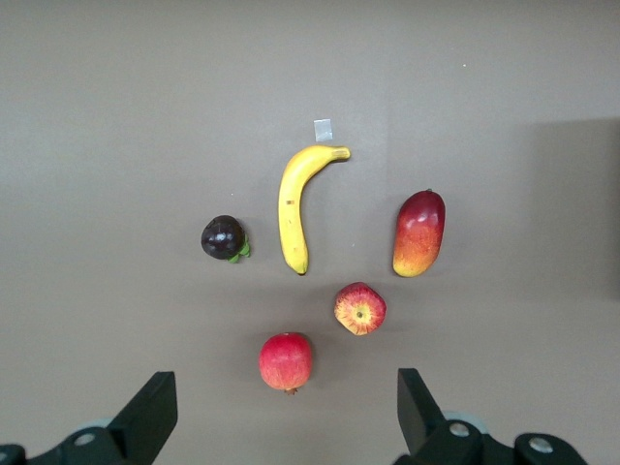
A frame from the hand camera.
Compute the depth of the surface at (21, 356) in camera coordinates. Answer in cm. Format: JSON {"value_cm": 60.6}
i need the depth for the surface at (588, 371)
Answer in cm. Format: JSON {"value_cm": 55.3}
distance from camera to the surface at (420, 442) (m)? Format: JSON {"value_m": 0.118}
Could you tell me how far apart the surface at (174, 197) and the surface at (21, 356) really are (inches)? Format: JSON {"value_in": 14.6}
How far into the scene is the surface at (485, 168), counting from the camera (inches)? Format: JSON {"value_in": 20.9}
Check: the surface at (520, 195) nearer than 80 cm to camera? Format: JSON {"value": true}
